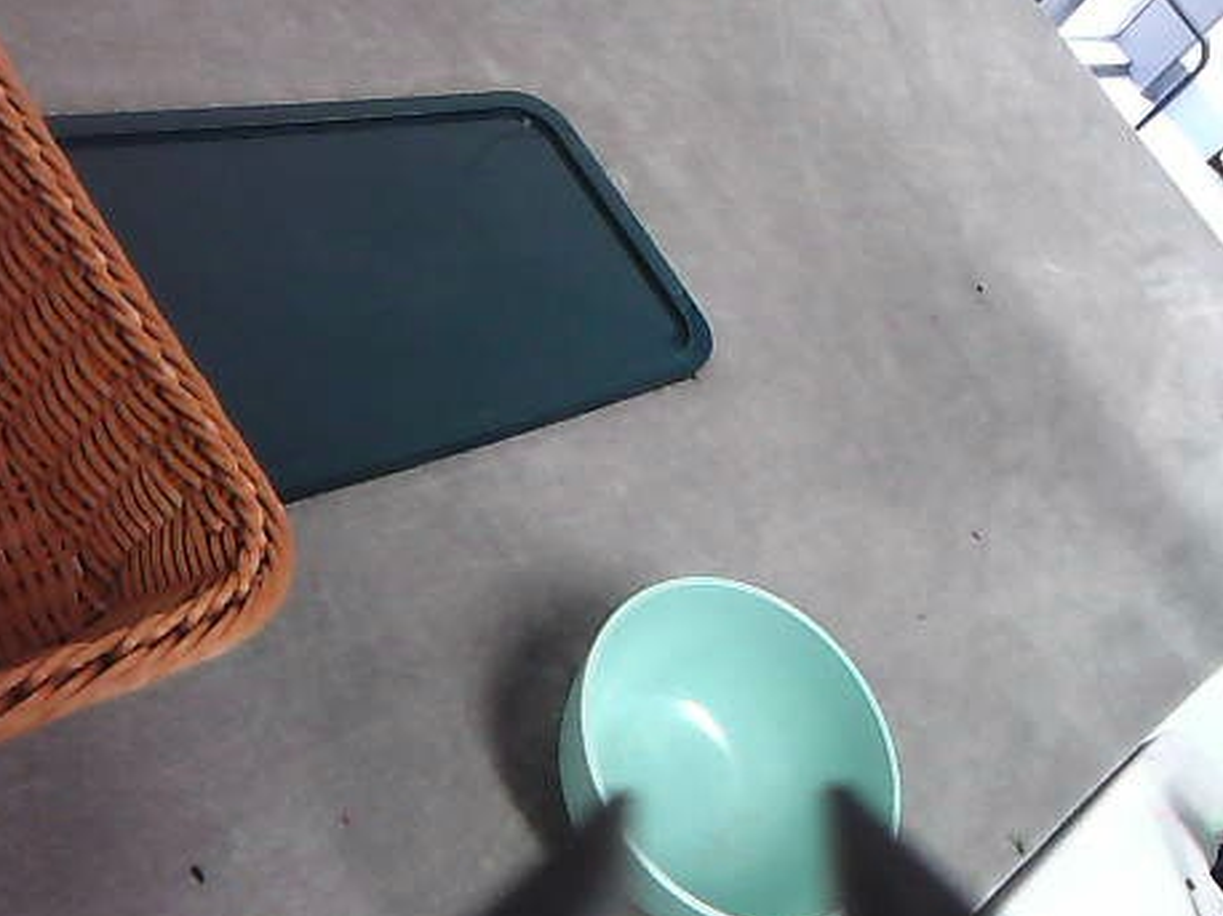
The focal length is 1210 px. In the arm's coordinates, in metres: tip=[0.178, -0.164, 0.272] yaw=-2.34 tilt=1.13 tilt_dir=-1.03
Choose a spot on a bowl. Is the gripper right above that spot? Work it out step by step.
Bowl: at (735, 749)
Where the gripper would land: below the picture
Error right in the picture ≈ 0.131 m
Error up in the picture ≈ 0.168 m
Picture right, in the arm's axes = (cos(yaw), sin(yaw)) = (cos(-2.34), sin(-2.34)) = (-0.696, -0.718)
Picture up, in the arm's axes = (-sin(yaw), cos(yaw)) = (0.718, -0.696)
Move = error right · picture right + error up · picture up = 0.131 · (-0.696, -0.718) + 0.168 · (0.718, -0.696) = (0.029, -0.211) m
New position = tip + move = (0.178, -0.164) + (0.029, -0.211) = (0.207, -0.375) m
Distance to move = √(0.029² + (-0.211)²) = 0.213 m
Lined up (within 0.02 m)? 0.213 ≥ 0.02, so no
